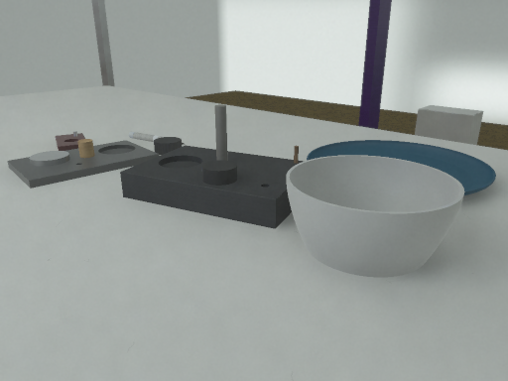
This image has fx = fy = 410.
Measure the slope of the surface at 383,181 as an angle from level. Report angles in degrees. ~76°.
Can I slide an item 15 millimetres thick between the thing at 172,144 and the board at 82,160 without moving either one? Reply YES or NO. NO.
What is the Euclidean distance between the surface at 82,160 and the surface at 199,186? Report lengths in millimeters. ~196 millimetres.
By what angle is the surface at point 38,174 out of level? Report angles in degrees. ~2°.
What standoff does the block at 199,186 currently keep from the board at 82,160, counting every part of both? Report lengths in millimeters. ~43 millimetres.
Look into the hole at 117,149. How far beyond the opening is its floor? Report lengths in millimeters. ~5 millimetres.
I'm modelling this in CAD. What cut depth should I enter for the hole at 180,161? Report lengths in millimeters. ~6 millimetres.
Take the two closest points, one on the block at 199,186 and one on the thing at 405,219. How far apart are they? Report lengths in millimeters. ~14 millimetres.
